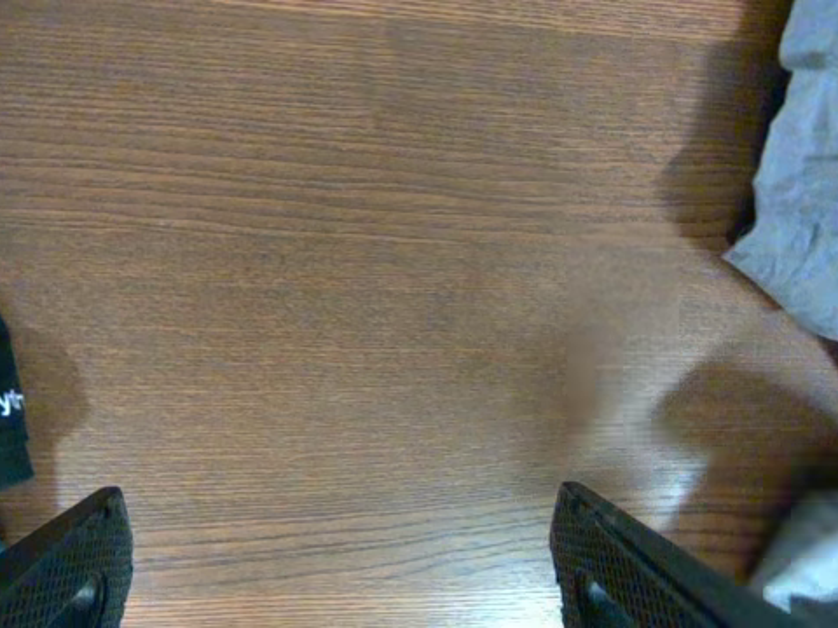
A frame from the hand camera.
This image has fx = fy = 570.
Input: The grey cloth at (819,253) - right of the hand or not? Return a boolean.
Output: true
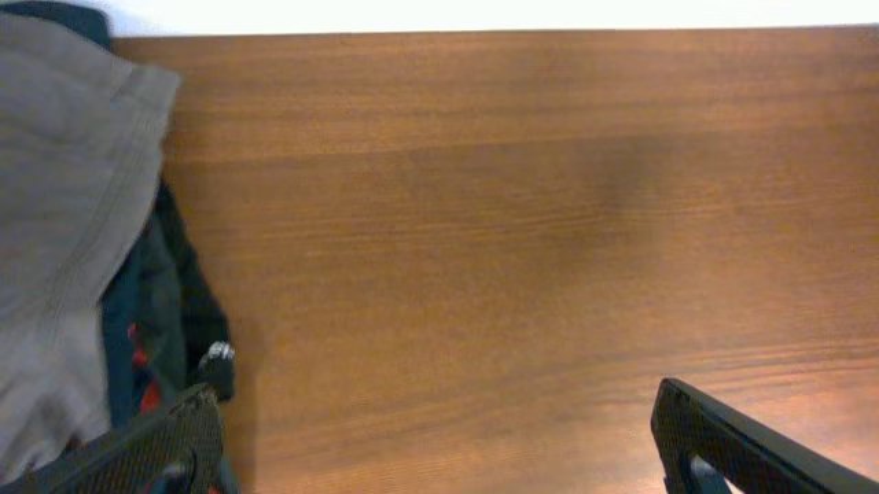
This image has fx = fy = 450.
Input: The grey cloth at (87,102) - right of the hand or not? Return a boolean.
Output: false
